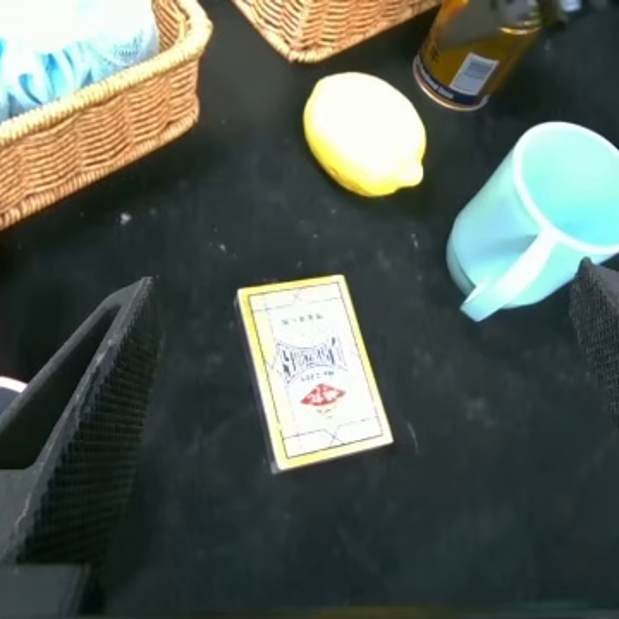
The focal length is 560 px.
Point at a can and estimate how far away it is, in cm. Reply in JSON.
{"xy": [471, 64], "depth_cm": 38.7}
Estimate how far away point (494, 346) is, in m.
0.343
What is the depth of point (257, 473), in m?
0.278
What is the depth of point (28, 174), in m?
0.277
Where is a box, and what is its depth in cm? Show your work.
Location: (313, 373)
Edge pixels: (297, 280), (333, 457)
Span in pixels = √((333 − 297)² + (457 − 280)²) = 181 px
True span ≈ 9.7 cm
Depth = focal length × true span / span in pixels = 560 × 9.7 / 181 = 30.0 cm
